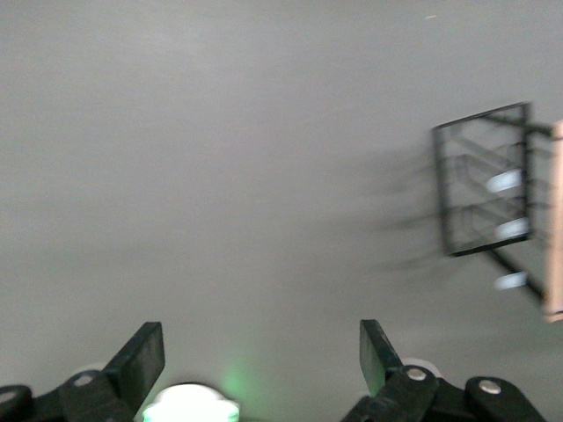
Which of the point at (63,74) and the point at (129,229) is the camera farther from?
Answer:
point at (129,229)
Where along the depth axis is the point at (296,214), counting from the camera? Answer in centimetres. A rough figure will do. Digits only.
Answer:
57
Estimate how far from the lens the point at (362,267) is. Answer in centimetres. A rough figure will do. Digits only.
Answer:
60
